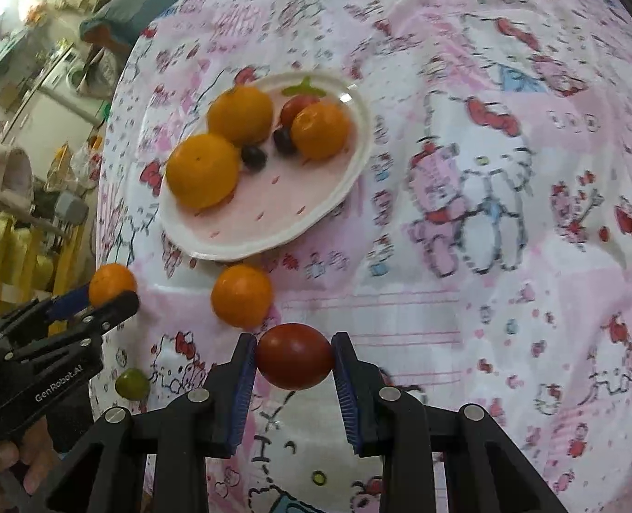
When the tomato @ (293,356) and the surface at (323,275) are compared by distance to the camera, the closer is the tomato @ (293,356).
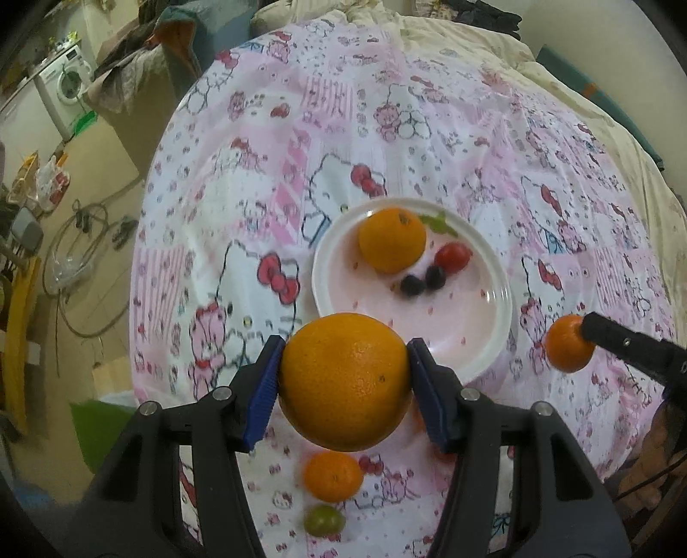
When the large orange @ (345,379) and the pink plate @ (480,326) are compared by distance to the camera, the closer is the large orange.
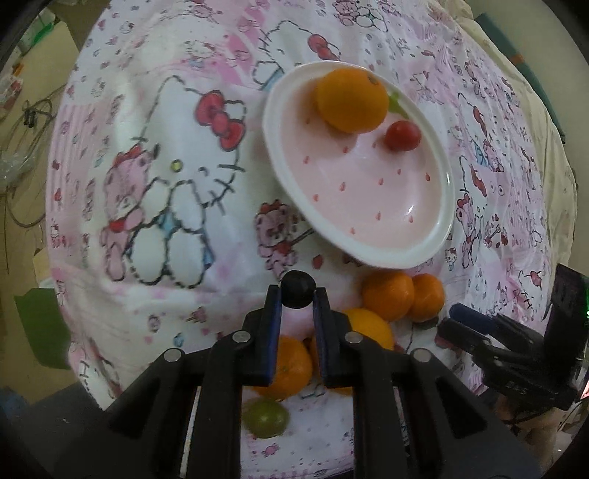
When the small dark round fruit @ (298,293) and the red cherry tomato @ (402,136) are compared by distance to the camera, the closer is the small dark round fruit.
